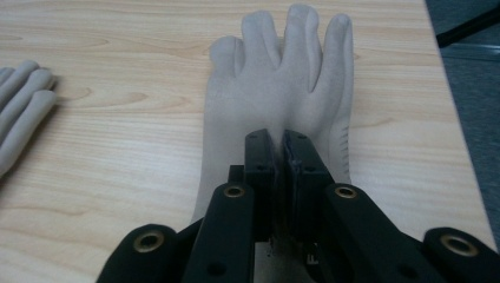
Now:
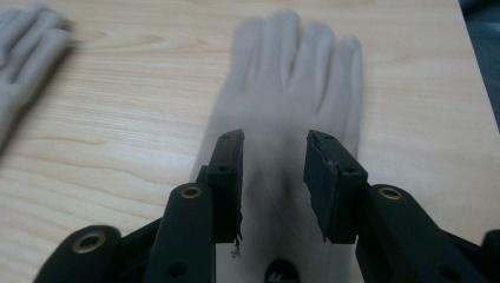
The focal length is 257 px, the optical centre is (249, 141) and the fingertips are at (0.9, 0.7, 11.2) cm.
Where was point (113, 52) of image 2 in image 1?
[99, 111]
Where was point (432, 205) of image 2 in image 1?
out of view
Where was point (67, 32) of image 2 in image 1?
[55, 93]
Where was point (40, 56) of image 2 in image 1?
[26, 120]
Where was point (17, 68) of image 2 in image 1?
[2, 136]
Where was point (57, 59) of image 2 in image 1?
[43, 120]
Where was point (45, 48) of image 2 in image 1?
[31, 113]
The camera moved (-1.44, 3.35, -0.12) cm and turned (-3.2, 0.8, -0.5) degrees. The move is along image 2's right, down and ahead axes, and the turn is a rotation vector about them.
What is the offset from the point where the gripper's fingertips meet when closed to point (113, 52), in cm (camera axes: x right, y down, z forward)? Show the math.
In image 1: (99, 111)
Lens distortion: small
With the camera's turn undone = (99, 111) rotated by (3.2, -0.8, 0.5) degrees = (93, 95)
Disparity in y = 95 - 52 = 43 px
Pixels from centre = 95 - 141 = -46 px
Depth = (focal length · move down - pixels from centre · move ahead) / disparity = (257 · 3.35 - (-46) · (-0.12)) / 43 = (860.95 - 5.52) / 43 = 855.43 / 43 = 19.9 cm
Right of the camera = (x - centre x) · depth / focal length = (113 - 249) · 19.9 / 257 = -10.5 cm
Down from the camera = (y - centre y) · depth / focal length = (52 - 141) · 19.9 / 257 = -6.9 cm
Offset = (right, down, depth) - fingertips = (-10.5, -6.9, 19.9) - (0.9, 0.7, 11.2) = (-11.4, -7.6, 8.7) cm
Between the fingers? no
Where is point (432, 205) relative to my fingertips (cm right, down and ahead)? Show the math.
In image 1: out of view, so can't triangulate
Estimated depth ≈ 12.7 cm
Right of the camera = (x - centre x) · depth / focal length = (432 - 249) · 12.7 / 257 = 9.0 cm
Down from the camera = (y - centre y) · depth / focal length = (205 - 141) · 12.7 / 257 = 3.2 cm
Offset = (right, down, depth) - fingertips = (9.0, 3.2, 12.7) - (0.9, 0.7, 11.2) = (8.1, 2.5, 1.5) cm
Between the fingers? no
